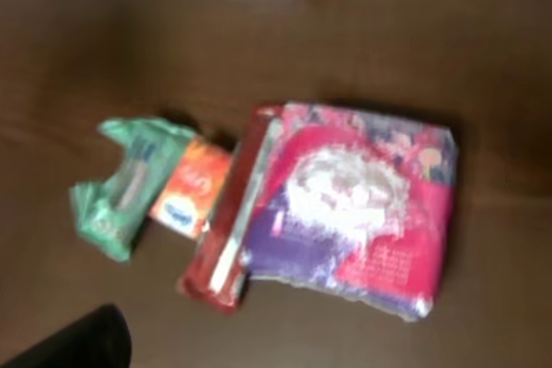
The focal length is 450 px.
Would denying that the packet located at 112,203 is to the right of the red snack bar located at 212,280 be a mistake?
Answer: no
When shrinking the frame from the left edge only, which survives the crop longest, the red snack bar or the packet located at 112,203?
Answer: the red snack bar
